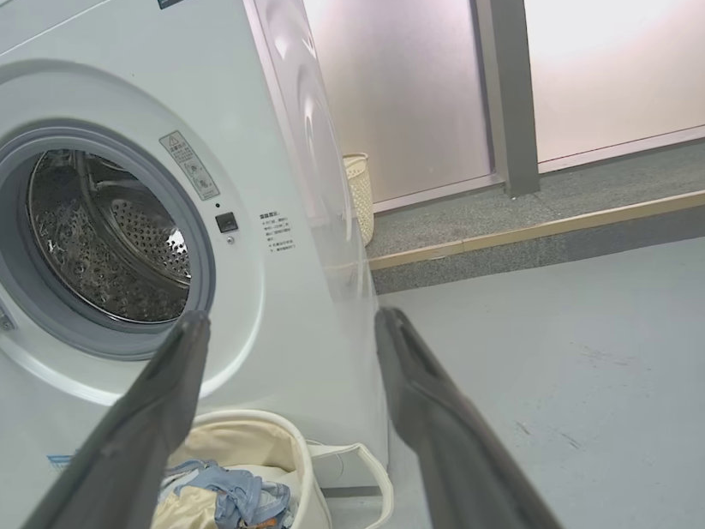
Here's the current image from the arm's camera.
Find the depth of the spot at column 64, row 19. Depth: 385 millimeters.
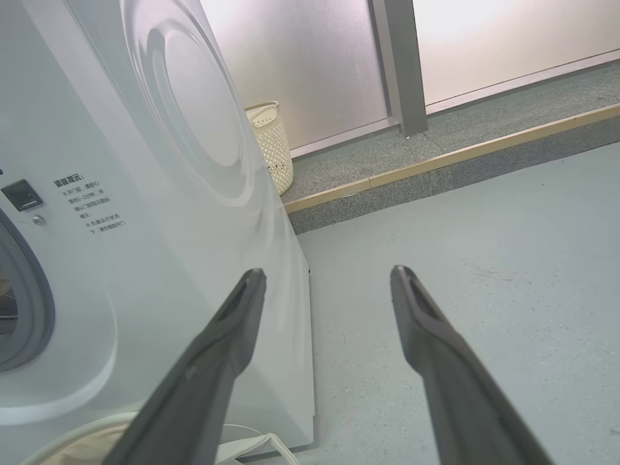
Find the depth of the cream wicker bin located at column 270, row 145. Depth: 938 millimeters.
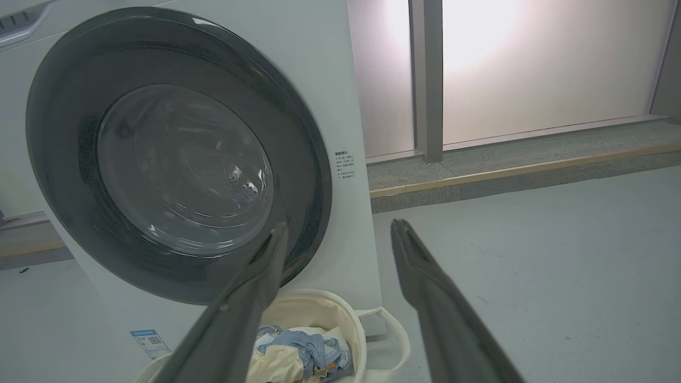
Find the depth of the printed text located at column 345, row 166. Depth: 449 millimeters.
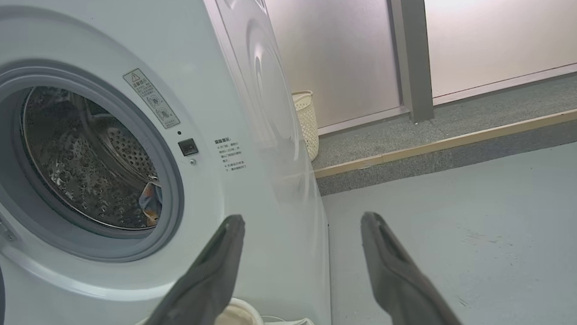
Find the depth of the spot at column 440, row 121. Depth: 1184 millimeters.
